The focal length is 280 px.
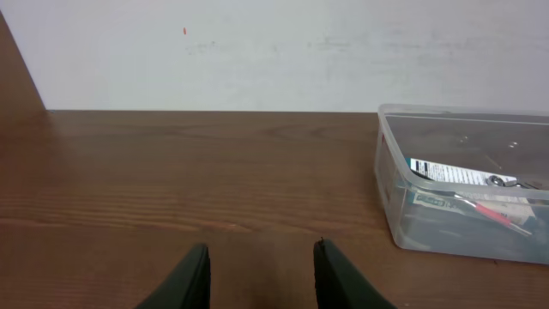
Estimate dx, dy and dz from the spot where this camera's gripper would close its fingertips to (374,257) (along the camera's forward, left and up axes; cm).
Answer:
(19.5, -10.3, -7.3)

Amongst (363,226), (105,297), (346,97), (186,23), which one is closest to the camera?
(105,297)

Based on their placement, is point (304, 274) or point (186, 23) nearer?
point (304, 274)

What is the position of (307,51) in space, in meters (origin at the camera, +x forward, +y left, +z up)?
(0.542, -0.060, 0.204)

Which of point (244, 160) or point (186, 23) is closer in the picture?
point (244, 160)

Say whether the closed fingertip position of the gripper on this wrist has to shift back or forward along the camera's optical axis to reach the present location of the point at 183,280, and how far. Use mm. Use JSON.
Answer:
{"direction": "back", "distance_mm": 27}

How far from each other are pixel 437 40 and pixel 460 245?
417mm

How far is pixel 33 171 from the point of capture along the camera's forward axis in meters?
0.424

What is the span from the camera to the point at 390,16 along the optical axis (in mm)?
506

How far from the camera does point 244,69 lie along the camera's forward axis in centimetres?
56.6

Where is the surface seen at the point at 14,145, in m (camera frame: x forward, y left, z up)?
(0.492, 0.469, 0.018)

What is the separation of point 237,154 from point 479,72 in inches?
20.14

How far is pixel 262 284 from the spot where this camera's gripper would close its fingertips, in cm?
19.0

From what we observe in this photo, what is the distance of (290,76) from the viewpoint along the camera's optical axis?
0.571 m

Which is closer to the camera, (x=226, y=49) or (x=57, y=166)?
(x=57, y=166)

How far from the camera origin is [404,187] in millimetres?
257

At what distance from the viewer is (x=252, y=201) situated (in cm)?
36.7

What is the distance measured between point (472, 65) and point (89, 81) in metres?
0.794

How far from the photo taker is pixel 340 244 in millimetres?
306

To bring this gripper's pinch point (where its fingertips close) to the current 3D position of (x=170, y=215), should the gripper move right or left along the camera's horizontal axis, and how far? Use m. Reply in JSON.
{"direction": "left", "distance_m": 0.131}

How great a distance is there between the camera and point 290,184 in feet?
1.307

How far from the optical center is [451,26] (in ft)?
1.682

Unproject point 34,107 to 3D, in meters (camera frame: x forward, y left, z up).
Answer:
(0.607, 0.533, 0.105)

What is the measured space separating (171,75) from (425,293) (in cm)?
56.7

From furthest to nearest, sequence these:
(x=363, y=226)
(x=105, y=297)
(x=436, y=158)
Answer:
(x=436, y=158), (x=363, y=226), (x=105, y=297)

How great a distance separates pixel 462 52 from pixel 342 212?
1.423ft

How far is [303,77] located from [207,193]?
0.322m
